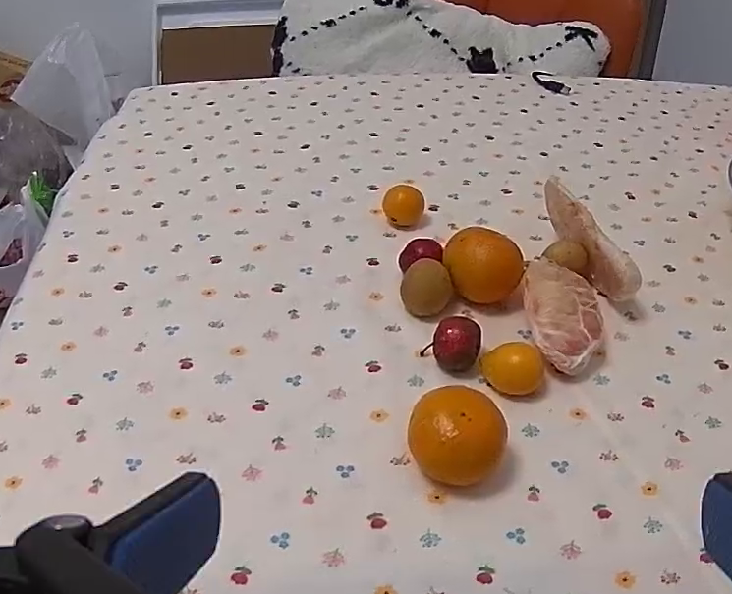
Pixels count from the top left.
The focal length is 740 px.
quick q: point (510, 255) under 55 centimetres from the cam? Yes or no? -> yes
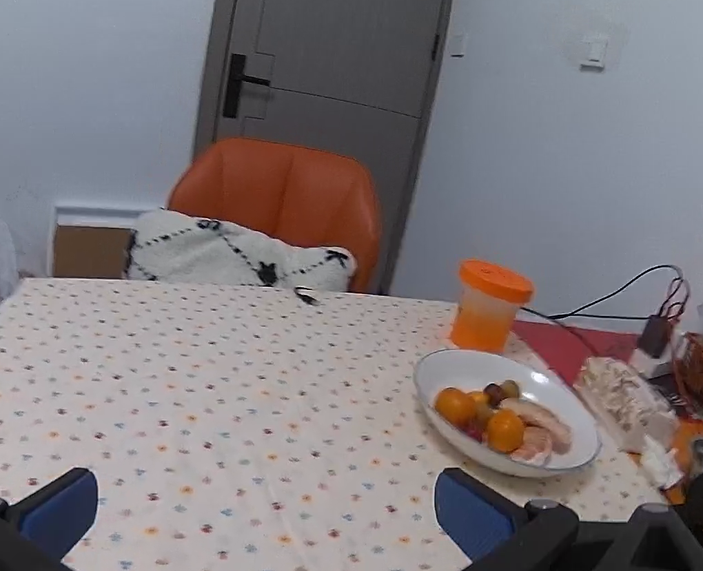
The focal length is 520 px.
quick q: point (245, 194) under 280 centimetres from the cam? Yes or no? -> yes
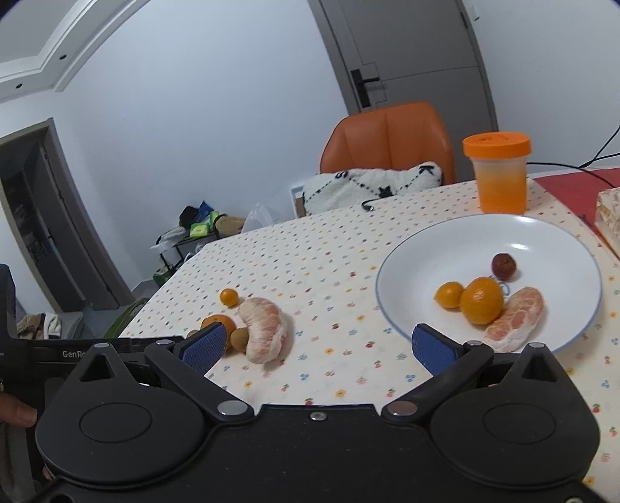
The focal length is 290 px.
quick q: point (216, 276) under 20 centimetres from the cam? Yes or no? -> no
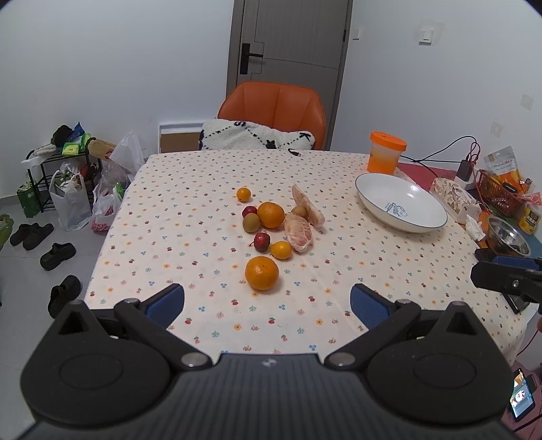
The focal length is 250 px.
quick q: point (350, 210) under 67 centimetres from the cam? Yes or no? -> yes
